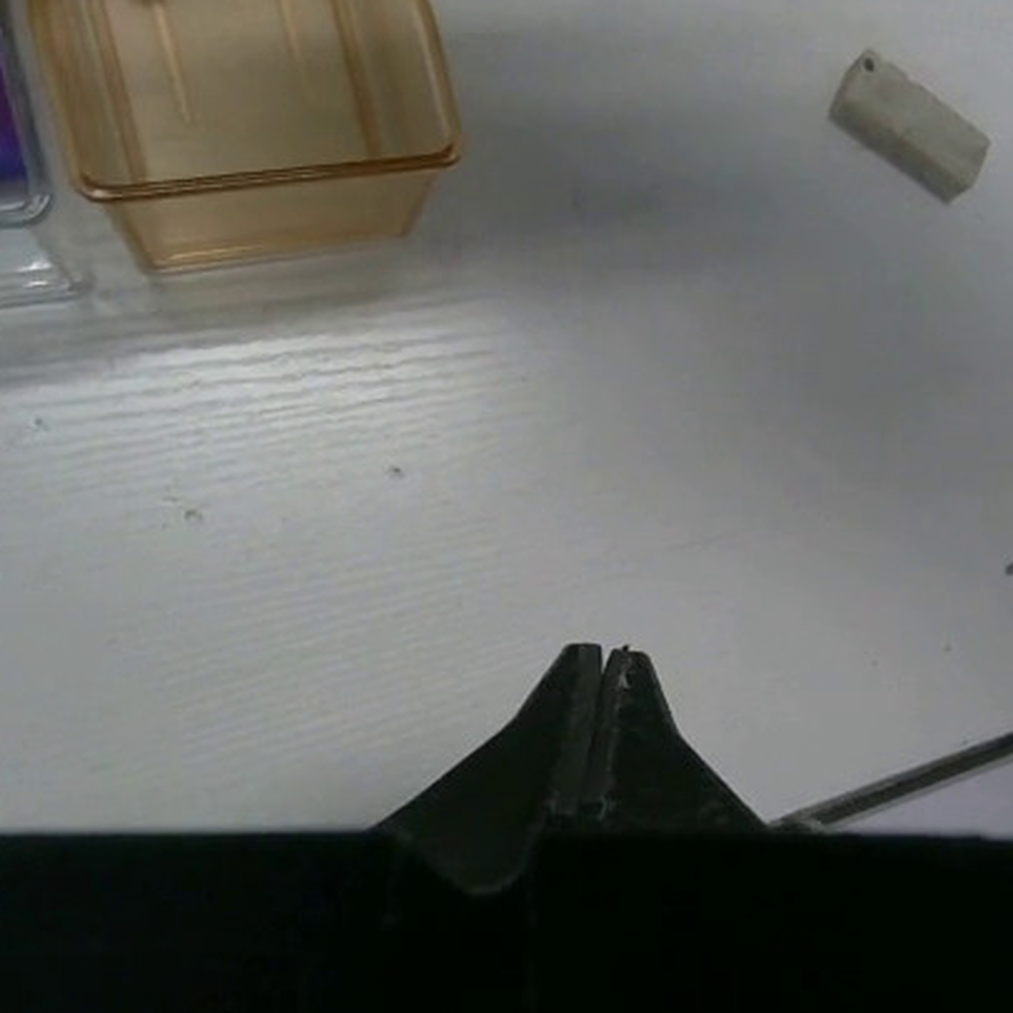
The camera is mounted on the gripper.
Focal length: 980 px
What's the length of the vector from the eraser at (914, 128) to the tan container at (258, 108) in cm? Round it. approximately 20 centimetres
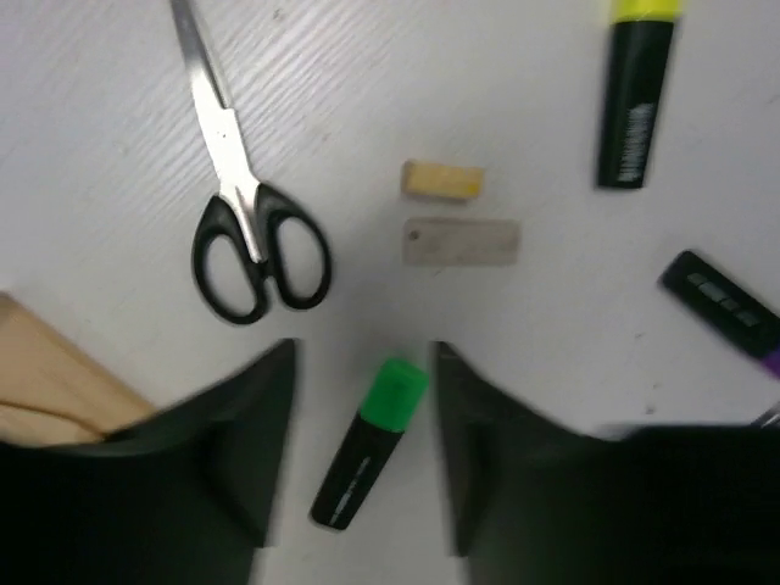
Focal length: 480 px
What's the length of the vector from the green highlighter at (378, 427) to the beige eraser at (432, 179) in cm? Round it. approximately 12 centimetres
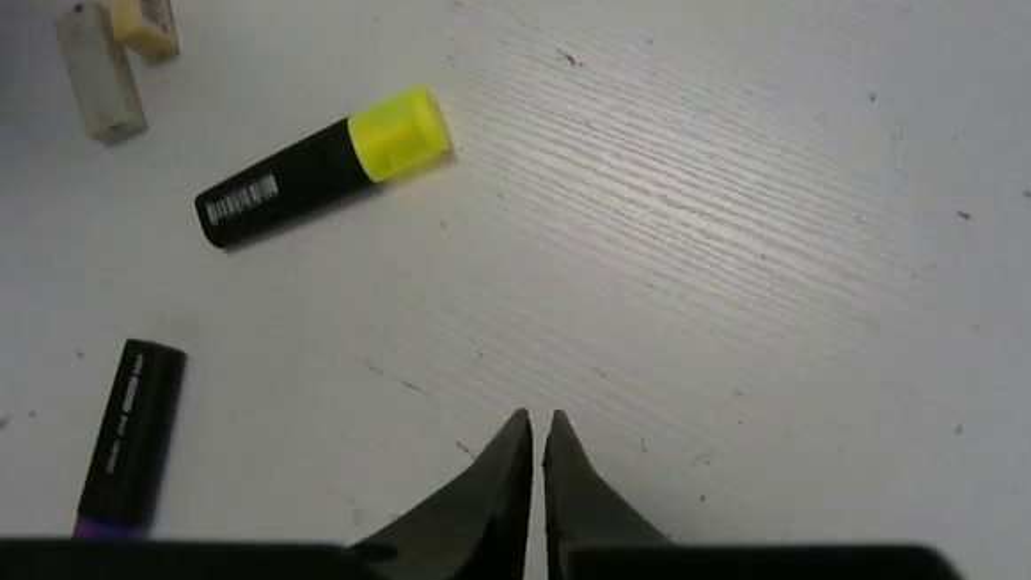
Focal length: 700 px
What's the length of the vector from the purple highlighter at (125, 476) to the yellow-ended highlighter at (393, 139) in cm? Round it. approximately 17 centimetres
